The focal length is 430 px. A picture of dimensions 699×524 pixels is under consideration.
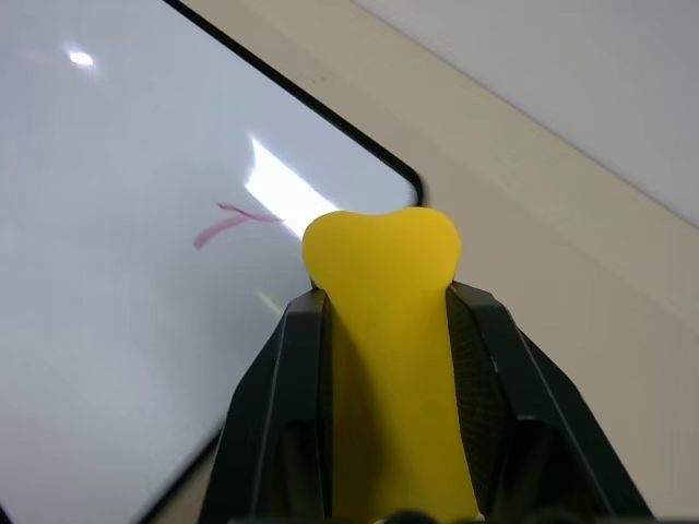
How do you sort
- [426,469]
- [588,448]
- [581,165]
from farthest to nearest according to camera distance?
[581,165] > [426,469] > [588,448]

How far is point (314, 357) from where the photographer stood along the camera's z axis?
69 mm

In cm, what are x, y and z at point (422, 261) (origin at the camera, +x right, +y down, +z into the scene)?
(1.8, 0.0, 9.9)

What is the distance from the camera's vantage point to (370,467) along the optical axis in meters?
0.087

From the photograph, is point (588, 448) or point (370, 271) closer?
point (588, 448)

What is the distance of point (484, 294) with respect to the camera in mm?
91

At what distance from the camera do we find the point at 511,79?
0.308 metres

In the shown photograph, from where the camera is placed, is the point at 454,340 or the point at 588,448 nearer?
the point at 588,448

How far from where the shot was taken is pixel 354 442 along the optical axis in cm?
8.8

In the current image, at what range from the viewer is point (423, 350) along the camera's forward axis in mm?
92

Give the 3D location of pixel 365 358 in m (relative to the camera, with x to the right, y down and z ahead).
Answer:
(0.005, 0.021, 0.092)

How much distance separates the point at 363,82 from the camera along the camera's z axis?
308 mm

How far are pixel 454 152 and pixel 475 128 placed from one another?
0.029 meters

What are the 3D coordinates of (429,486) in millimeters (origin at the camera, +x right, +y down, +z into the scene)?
(17, 45, 86)

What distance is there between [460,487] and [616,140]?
0.973 feet

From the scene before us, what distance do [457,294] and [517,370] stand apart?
0.99 inches

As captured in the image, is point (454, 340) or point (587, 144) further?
point (587, 144)

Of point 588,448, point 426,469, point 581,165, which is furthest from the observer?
point 581,165

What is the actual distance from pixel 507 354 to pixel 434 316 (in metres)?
0.026

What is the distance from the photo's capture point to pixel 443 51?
319mm

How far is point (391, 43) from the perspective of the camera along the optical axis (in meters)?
0.323

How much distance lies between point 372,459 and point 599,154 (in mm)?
307
